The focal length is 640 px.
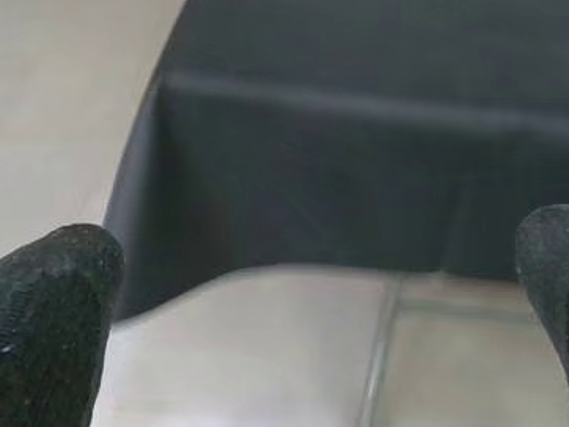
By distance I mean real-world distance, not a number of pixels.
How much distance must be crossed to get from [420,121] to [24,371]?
0.27m

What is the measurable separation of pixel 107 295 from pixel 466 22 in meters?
0.34

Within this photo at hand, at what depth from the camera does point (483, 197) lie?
0.33 meters

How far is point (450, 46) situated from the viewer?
35.8 centimetres

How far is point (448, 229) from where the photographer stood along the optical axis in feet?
1.13

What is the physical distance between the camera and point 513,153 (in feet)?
1.03

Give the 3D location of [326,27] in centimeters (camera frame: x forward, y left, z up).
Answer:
(37.0, -2.4, 11.0)

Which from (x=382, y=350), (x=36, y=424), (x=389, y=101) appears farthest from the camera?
(x=382, y=350)

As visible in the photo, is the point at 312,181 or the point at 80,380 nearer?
the point at 80,380

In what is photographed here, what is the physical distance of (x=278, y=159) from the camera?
1.085 ft

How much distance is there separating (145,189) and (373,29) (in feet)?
0.53

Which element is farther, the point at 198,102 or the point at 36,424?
the point at 198,102

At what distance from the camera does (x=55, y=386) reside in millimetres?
73

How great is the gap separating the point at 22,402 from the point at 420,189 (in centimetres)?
28.0

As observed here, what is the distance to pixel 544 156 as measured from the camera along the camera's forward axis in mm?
313

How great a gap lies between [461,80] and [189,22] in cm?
16.0

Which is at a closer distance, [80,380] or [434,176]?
[80,380]

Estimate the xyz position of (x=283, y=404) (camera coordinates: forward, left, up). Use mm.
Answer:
(1008, 2, -292)

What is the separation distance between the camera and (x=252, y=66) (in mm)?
338

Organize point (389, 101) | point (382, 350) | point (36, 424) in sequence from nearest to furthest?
point (36, 424) → point (389, 101) → point (382, 350)

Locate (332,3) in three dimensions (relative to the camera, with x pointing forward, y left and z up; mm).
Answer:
(389, -29, 130)

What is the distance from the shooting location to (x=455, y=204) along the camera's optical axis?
332 millimetres
